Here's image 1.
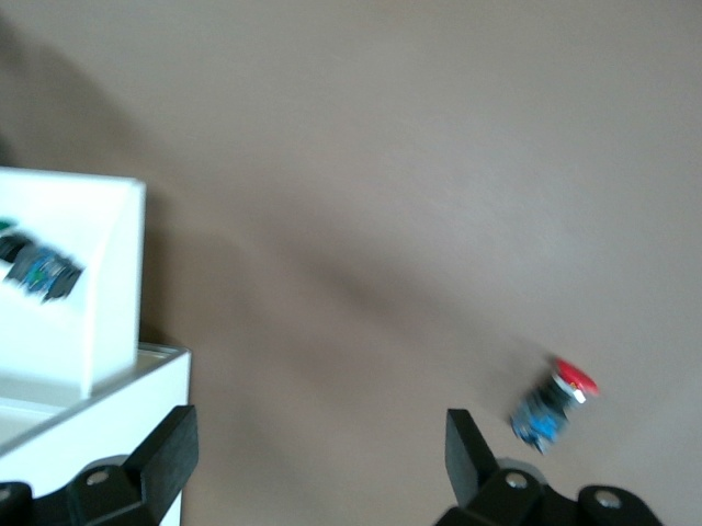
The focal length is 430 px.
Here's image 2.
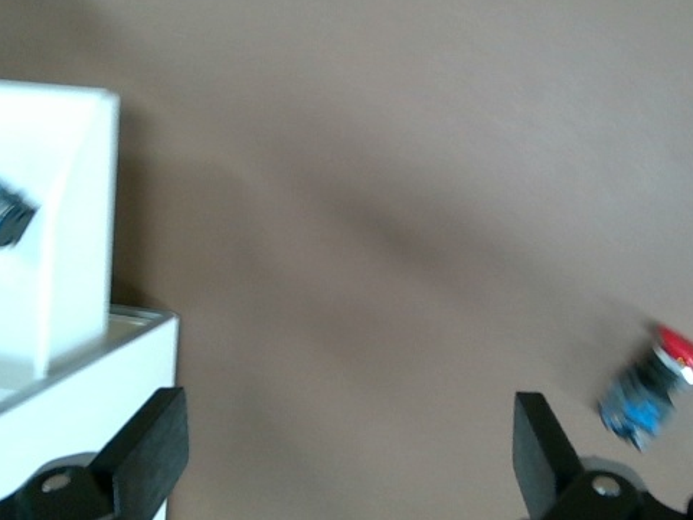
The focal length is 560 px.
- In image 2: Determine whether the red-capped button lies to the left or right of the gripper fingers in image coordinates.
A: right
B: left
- A
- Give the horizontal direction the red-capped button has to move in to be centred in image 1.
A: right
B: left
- B
